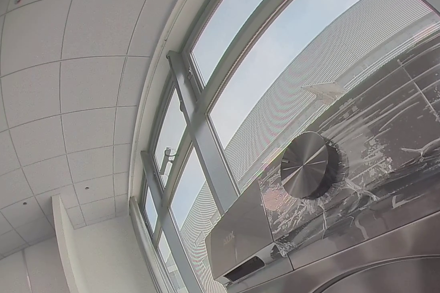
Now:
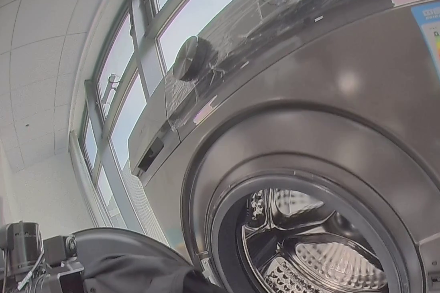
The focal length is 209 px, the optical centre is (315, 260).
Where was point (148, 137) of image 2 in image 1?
[243, 252]
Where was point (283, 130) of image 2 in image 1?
out of view
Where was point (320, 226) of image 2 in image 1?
out of view
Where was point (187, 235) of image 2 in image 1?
out of view
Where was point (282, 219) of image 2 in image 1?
out of view
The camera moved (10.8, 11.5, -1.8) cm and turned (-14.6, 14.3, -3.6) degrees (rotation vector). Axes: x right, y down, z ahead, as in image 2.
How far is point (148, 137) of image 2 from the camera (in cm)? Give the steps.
Match in image 1: (243, 252)
Lens distortion: too large to triangulate
Depth by eye ≈ 25.6 cm
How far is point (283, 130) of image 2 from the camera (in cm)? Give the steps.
Match in image 1: out of view, so can't triangulate
Depth by eye ≈ 19.0 cm
